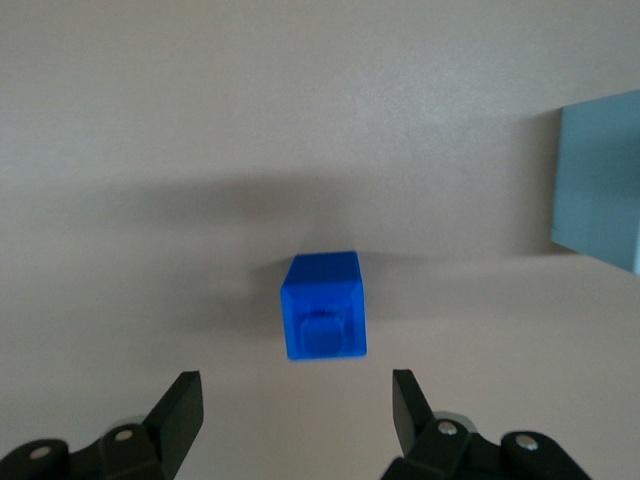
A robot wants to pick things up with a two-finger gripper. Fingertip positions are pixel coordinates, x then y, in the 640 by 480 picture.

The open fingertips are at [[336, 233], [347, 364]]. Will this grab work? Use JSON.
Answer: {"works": true}

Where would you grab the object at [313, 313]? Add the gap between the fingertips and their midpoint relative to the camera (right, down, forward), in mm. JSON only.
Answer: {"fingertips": [[270, 306], [381, 298]], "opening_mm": 65, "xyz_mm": [1, 36, 227]}

